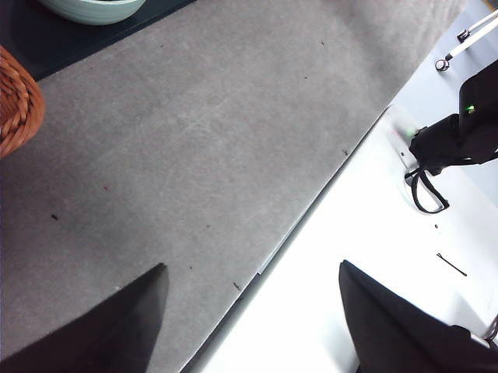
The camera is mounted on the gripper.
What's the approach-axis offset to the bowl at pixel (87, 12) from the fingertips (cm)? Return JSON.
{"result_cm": 20.6}

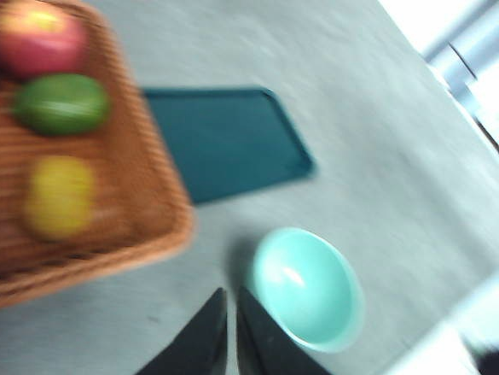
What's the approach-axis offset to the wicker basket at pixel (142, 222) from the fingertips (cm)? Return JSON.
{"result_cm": 22.7}

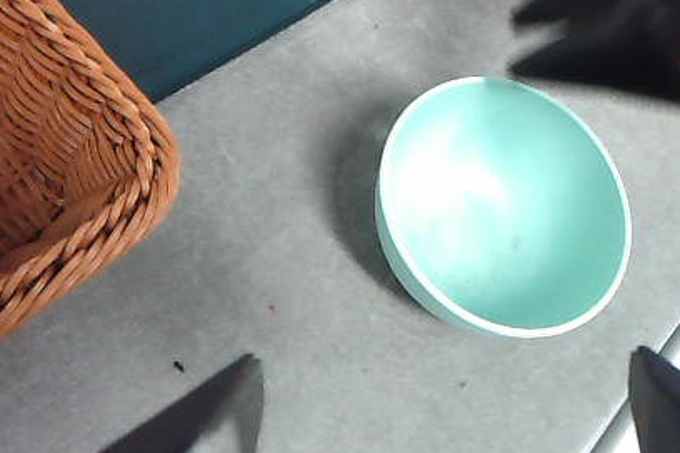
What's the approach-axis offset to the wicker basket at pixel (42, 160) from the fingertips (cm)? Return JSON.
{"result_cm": 17.6}

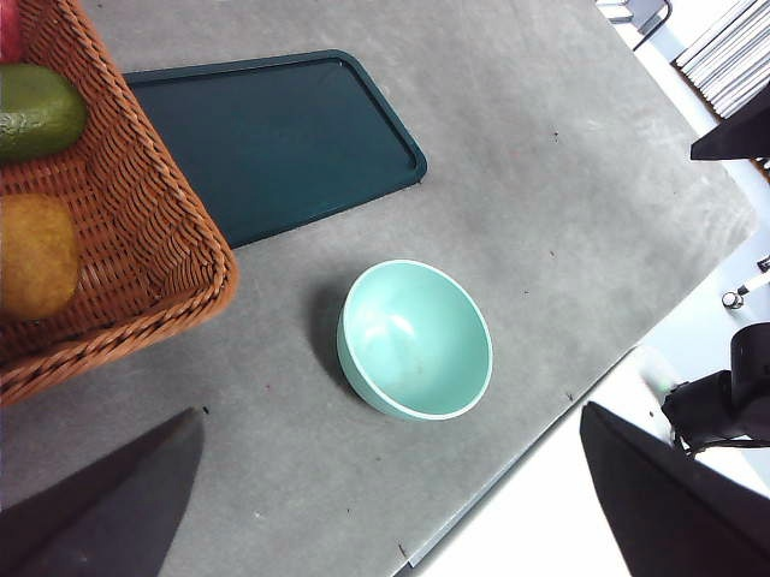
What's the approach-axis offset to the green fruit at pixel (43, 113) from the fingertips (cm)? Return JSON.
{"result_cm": 23.6}

